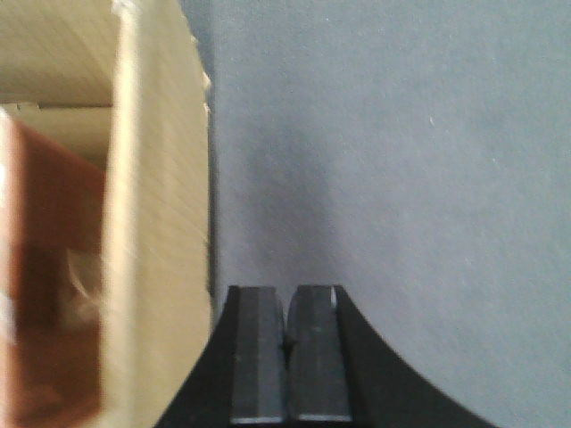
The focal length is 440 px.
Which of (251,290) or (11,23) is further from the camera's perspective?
(11,23)

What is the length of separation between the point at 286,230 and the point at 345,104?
0.12 metres

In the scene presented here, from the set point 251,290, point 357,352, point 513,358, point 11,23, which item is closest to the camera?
point 357,352

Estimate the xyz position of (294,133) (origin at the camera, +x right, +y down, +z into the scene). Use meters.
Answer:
(0.008, -0.057, 0.378)

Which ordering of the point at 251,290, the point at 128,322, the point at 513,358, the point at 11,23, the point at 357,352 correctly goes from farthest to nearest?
the point at 513,358, the point at 11,23, the point at 128,322, the point at 251,290, the point at 357,352

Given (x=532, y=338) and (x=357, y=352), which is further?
(x=532, y=338)

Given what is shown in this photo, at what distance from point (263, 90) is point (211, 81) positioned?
0.05 meters

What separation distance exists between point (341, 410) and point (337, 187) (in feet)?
0.98

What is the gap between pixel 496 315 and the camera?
13.27 inches

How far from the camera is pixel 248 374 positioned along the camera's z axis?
82mm

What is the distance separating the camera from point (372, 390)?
72 millimetres

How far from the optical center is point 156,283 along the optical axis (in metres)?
0.19

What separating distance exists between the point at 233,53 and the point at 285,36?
0.05m

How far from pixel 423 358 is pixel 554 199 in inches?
6.47

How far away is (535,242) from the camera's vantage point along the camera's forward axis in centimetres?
34.8

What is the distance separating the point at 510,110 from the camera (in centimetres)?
37.8

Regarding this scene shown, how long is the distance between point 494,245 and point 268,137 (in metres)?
0.20

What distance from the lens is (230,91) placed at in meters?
0.39

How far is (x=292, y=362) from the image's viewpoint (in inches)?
3.41

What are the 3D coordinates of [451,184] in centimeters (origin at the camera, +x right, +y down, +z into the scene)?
(13.7, -1.3, 36.4)

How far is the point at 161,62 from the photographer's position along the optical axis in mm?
218

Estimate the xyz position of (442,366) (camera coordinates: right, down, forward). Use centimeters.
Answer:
(11.8, 12.5, 33.3)
